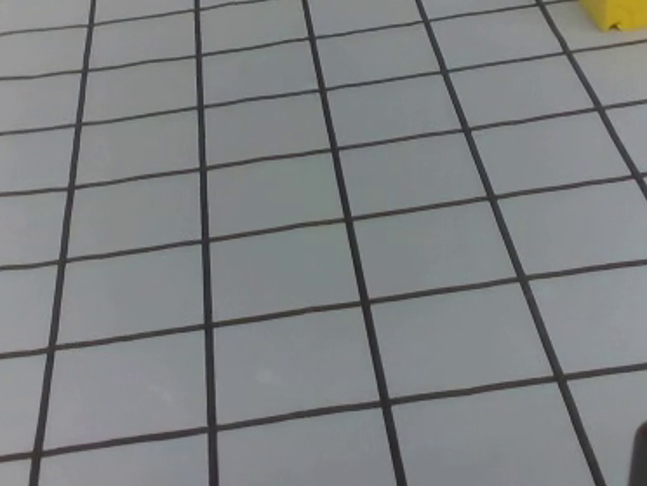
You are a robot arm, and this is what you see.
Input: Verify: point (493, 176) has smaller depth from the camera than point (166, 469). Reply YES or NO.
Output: NO
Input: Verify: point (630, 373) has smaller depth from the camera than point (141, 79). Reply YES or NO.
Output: YES
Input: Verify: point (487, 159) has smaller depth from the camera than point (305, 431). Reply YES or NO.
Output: NO
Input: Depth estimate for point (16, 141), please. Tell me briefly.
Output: Maybe 425 mm.
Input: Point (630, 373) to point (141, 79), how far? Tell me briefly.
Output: About 249 mm.
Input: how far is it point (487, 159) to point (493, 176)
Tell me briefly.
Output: Roughly 11 mm.
